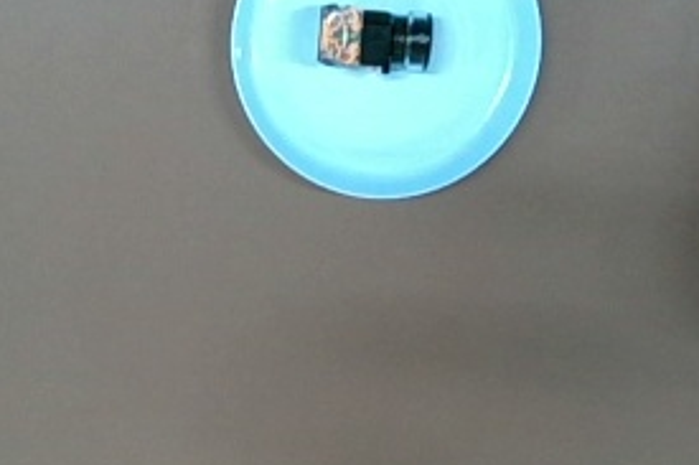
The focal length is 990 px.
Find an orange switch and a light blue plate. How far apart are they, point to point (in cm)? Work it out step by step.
Orange switch: pixel (372, 36), depth ≈ 57.5 cm
Light blue plate: pixel (387, 133), depth ≈ 61.3 cm
Offset in the image plane ≈ 5.4 cm
Depth offset = 61.3 - 57.5 = 3.8 cm
Distance = √(offset in the image plane² + depth offset²) = √(5.4² + 3.8²) = 6.6 cm
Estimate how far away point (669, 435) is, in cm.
65.5
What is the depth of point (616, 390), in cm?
65.0
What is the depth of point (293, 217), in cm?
63.0
